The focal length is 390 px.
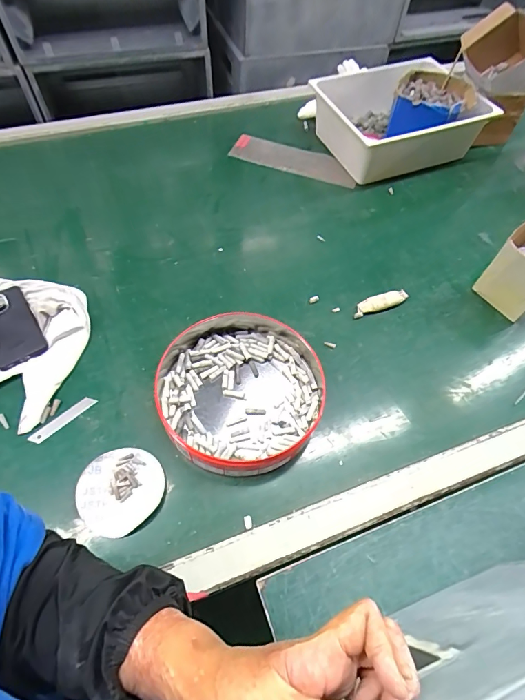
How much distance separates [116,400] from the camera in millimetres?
635

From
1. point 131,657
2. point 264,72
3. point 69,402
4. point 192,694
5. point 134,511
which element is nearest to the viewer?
point 192,694

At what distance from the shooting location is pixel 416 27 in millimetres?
1178

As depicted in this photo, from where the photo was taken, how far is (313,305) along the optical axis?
73.4 cm

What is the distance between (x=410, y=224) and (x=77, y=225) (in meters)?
0.730

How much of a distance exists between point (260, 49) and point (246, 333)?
92.8 cm

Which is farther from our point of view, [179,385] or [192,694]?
[179,385]

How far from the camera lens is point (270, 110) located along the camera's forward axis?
1.003 meters

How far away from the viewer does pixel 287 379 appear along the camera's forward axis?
0.642m

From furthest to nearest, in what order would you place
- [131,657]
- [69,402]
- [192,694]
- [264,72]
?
[264,72] > [69,402] > [131,657] > [192,694]

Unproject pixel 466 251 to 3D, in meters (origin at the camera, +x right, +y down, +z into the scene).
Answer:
(0.414, -0.201, 0.794)

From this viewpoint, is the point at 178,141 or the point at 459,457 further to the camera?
the point at 178,141

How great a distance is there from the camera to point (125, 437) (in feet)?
1.965

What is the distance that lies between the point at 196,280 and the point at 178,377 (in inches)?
9.04

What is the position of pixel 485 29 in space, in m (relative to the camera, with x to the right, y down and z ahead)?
(0.471, -0.677, 0.826)

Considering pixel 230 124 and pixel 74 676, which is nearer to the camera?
pixel 74 676

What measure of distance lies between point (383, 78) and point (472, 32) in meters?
0.203

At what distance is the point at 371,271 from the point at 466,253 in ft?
0.675

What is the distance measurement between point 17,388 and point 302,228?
615 millimetres

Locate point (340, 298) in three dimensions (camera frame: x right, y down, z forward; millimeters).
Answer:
(148, -97, 742)

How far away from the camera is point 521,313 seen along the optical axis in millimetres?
678

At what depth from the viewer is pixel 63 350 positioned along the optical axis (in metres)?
0.668

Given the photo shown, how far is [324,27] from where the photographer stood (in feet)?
3.527
